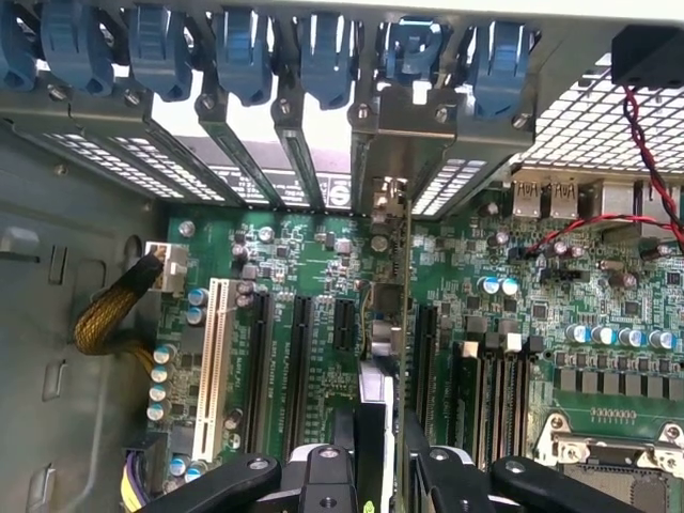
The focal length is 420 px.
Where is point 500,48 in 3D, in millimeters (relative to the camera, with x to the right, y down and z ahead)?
(36, -48, 93)

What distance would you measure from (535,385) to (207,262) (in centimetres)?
17.7

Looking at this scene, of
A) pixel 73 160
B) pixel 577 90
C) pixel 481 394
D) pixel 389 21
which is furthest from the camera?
pixel 481 394

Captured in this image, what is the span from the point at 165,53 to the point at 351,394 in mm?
168

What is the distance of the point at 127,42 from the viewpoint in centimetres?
10.5

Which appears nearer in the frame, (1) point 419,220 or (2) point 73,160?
(2) point 73,160

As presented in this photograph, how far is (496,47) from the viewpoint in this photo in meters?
0.094

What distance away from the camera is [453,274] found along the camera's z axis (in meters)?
0.214

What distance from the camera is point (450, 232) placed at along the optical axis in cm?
21.6

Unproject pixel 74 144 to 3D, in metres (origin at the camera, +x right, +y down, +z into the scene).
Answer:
(-0.085, -0.037, 0.133)

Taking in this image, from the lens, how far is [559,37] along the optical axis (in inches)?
3.72

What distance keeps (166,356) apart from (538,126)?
0.632ft

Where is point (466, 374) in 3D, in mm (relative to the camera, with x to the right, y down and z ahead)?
(60, 54, 200)

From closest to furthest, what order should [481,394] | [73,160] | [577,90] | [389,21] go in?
1. [389,21]
2. [577,90]
3. [73,160]
4. [481,394]

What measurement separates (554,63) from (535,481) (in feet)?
0.322

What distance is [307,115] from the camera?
112 mm

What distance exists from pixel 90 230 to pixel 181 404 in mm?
96

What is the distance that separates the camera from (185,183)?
0.179 meters

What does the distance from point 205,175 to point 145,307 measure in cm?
8.2

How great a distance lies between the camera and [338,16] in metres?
0.094

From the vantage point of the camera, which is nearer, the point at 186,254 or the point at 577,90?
the point at 577,90

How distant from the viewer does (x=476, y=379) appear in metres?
0.194

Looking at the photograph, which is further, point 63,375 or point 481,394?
point 481,394
